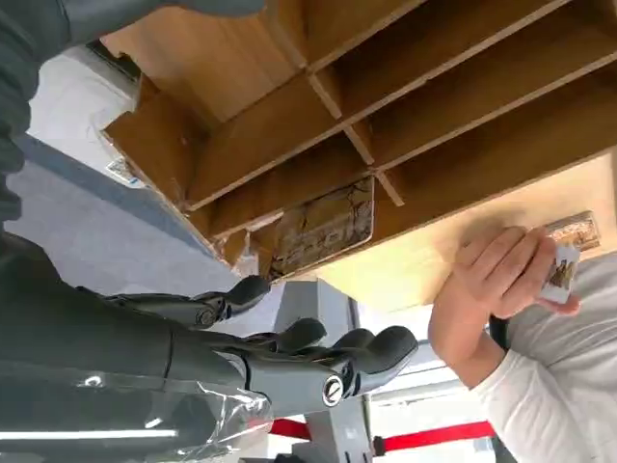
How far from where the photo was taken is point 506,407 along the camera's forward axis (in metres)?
0.682

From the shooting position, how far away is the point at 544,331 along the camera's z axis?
2.555ft

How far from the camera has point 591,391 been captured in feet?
2.304

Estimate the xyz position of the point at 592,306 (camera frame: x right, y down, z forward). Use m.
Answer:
(0.508, 0.134, 0.746)

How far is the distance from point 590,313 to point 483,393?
25.3 centimetres

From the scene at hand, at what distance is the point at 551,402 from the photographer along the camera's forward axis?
27.02 inches

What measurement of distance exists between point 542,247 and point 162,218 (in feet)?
5.146

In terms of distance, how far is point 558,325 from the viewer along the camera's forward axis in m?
0.767

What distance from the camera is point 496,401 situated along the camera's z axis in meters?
0.687

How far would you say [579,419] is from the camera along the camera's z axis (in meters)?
0.688

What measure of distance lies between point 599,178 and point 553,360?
1.492 ft

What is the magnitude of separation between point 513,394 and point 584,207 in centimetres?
35.7

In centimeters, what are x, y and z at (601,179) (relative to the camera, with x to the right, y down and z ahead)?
(30.6, -5.4, 43.7)

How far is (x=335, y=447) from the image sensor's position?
118.9cm
